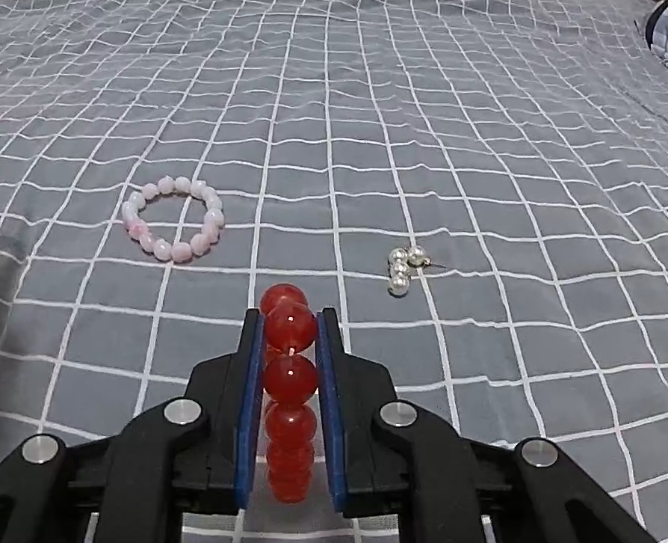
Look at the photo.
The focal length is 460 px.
How far is the grey checked bedspread at (433, 99) from where the picture was taken? A rough figure will do. -> The camera is 467 millimeters from the grey checked bedspread at (433, 99).
distance from camera to the spot at (138, 313)? A rough figure will do. -> Around 234 millimeters.
Find the depth of the spot at (147, 78). A rough figure will do. -> The depth is 462 millimeters.
